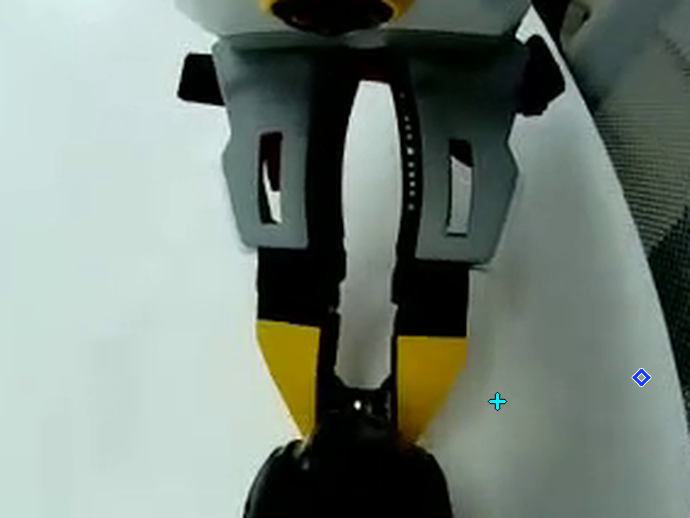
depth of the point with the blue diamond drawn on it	0.186 meters.
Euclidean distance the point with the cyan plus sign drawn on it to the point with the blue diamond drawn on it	0.066 meters.
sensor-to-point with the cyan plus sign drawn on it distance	0.184 meters.
